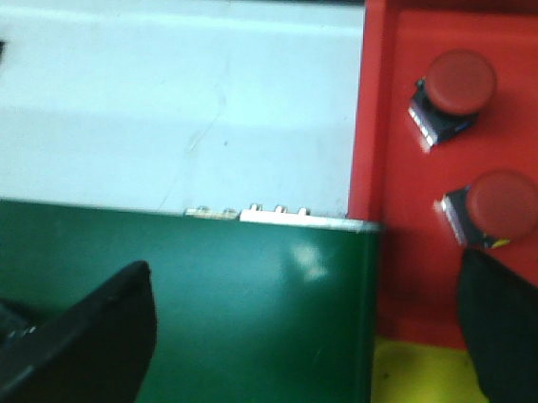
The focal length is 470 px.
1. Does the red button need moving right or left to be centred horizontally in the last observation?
left
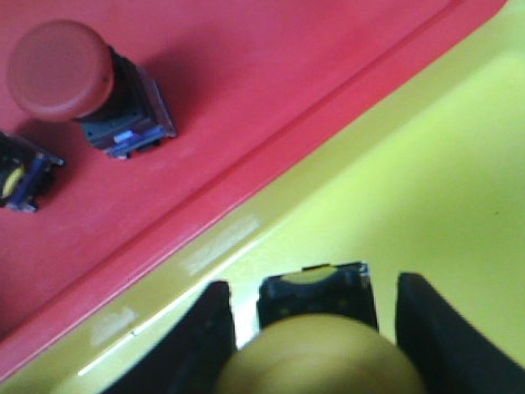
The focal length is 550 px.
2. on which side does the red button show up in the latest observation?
left
